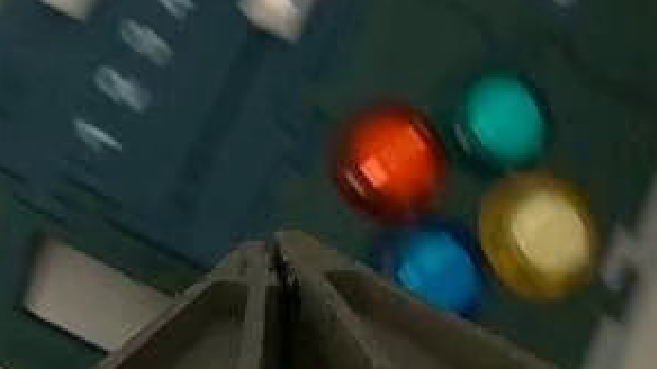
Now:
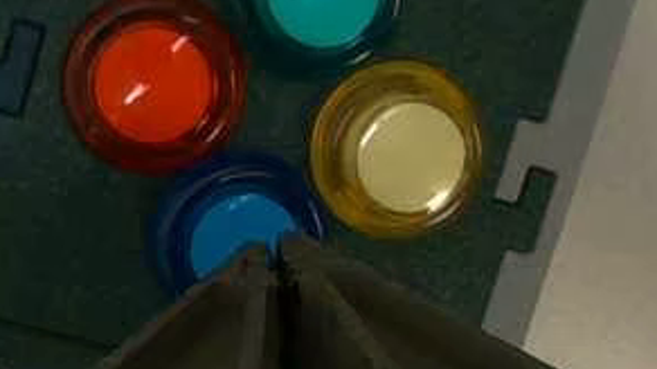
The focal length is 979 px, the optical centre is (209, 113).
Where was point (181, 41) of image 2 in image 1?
[409, 136]
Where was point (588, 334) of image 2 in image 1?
out of view
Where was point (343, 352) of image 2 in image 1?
on the gripper
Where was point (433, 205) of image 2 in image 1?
[561, 266]
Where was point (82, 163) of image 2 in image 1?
[335, 202]
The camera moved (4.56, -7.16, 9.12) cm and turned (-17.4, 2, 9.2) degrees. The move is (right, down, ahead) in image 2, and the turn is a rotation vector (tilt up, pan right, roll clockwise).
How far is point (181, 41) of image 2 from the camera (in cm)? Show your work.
Match in image 1: (409, 136)
Lens distortion: small
Without the rotation = (409, 136) rotated by (17.4, -2, -9.2) degrees = (358, -198)
Parallax in y = -198 - 41 = -239 px
Pixels from centre = -198 - 113 = -311 px
Depth = (focal length · move down - pixels from centre · move ahead) / parallax = (979 · (-7.16) - (-311) · 9.12) / (-239) = (-7009.64 - (-2836.32)) / (-239) = -4173.32 / (-239) = 17.5 cm
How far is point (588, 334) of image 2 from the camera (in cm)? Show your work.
Match in image 1: out of view, so can't triangulate
Estimated depth ≈ 28.2 cm
